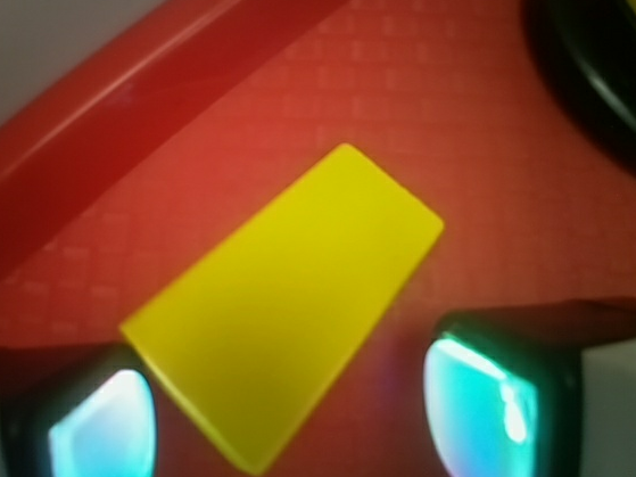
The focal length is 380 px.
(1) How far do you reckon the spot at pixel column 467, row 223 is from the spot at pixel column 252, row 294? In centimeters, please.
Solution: About 4.9 cm
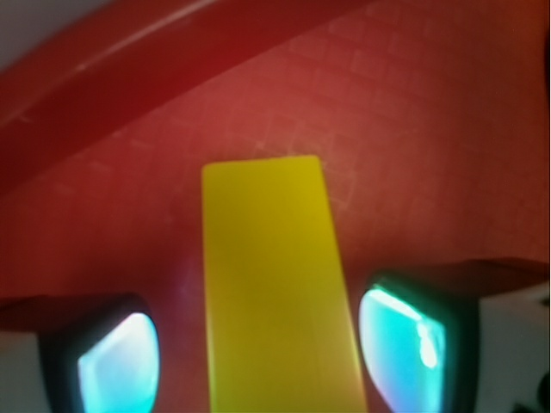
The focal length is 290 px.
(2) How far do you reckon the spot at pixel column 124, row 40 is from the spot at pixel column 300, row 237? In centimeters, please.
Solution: About 5.5 cm
